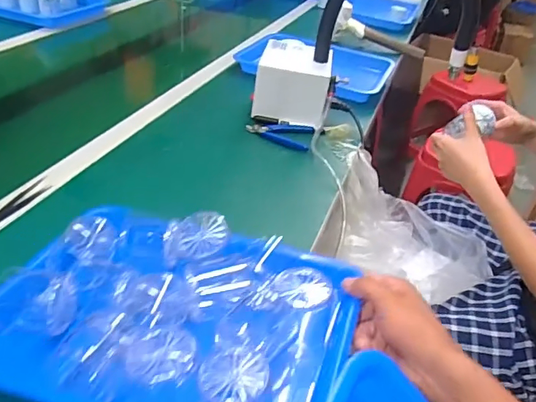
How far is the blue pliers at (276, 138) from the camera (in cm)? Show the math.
Edge pixels: (247, 125), (312, 134)
True size across the view ≈ 11.7 cm
Size in pixels = √((312 − 247)² + (134 − 125)²) = 66 px
Focal length ≈ 490 px
Distance = focal length × true size ÷ size in pixels = 490 × 11.7 ÷ 66 = 86.9 cm
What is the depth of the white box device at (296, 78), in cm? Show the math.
Edge pixels: (297, 40), (284, 121)
True size across the view ≈ 15.6 cm
Size in pixels = √((297 − 284)² + (121 − 40)²) = 82 px
Distance = focal length × true size ÷ size in pixels = 490 × 15.6 ÷ 82 = 93.2 cm
